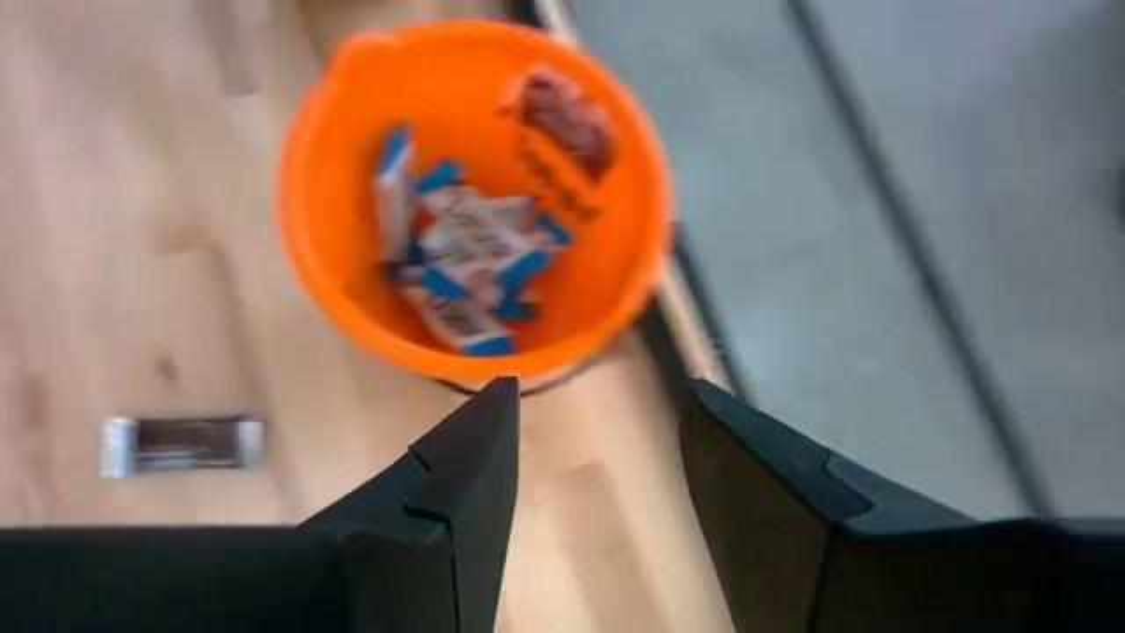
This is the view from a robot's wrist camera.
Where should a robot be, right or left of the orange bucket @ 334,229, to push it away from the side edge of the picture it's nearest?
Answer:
Left
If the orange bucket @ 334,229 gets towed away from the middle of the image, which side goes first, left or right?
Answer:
Left
